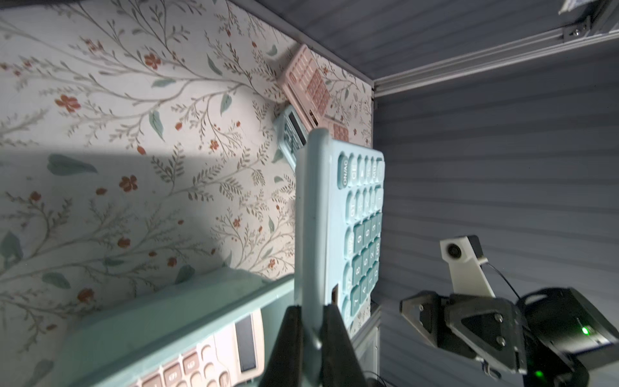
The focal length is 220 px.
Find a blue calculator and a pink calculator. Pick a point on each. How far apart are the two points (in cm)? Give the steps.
Blue calculator: at (291, 129), depth ≈ 38.6 cm
Pink calculator: at (301, 82), depth ≈ 39.3 cm
Gap across the image ≈ 8.4 cm
Depth gap = 39.3 - 38.6 = 0.7 cm
Distance = √(gap across the image² + depth gap²) = √(8.4² + 0.7²) = 8.4 cm
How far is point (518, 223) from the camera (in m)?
0.535
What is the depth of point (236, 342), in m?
0.257
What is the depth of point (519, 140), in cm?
52.3
